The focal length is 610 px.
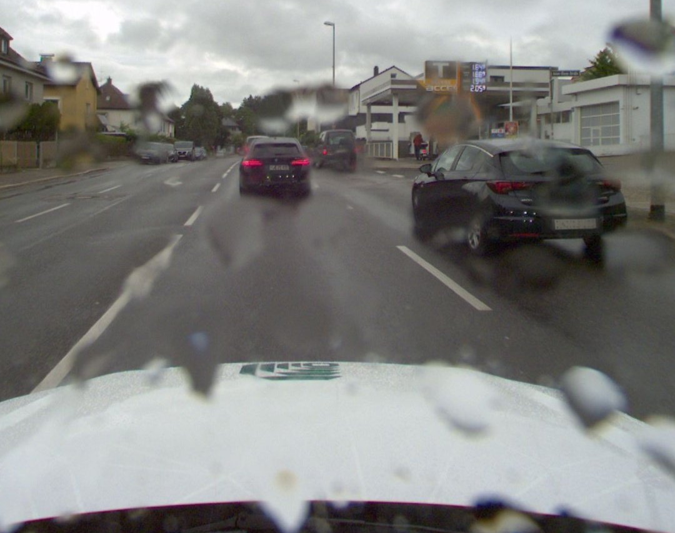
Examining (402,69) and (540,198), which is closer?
(540,198)

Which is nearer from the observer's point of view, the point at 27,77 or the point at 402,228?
the point at 402,228

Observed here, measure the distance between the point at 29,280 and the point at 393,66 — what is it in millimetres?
75456

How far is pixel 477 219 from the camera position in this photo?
7.59 m

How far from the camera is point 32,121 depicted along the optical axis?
28.1 metres

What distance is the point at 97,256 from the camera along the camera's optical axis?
7.80 meters

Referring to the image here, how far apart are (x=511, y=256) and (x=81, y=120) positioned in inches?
2202

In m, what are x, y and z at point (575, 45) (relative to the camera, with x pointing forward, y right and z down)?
(9.42, 3.71, -3.43)

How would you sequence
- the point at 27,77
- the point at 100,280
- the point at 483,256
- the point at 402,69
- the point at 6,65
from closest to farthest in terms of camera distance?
the point at 100,280, the point at 483,256, the point at 6,65, the point at 27,77, the point at 402,69

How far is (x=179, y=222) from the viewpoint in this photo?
10.8m

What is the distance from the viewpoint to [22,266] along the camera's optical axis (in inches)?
282

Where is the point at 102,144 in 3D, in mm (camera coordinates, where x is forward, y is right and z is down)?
(39886, -16366, -8214)

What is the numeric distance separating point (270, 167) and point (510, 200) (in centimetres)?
829

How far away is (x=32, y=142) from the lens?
88.3 ft

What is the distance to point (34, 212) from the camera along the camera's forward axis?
12366 millimetres

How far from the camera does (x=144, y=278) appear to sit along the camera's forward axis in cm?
665

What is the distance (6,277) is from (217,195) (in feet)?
30.0

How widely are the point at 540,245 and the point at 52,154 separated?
90.0 ft

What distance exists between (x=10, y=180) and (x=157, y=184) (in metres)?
5.63

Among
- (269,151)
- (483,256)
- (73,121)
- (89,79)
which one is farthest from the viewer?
(89,79)

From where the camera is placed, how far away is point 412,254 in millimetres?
7844

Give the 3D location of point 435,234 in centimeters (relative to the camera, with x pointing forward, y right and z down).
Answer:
(962, 146, -53)

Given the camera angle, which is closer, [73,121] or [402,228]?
[402,228]
